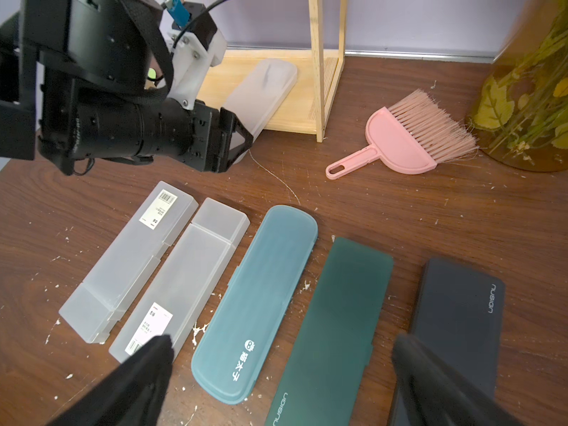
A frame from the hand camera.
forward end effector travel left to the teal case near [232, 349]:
113 millimeters.
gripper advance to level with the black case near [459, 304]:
116 millimeters.
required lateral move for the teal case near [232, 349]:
Left.
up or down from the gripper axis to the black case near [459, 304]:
Down.
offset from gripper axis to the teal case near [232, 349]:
47 millimeters to the left, 158 millimeters down.
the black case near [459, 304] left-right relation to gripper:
Right.
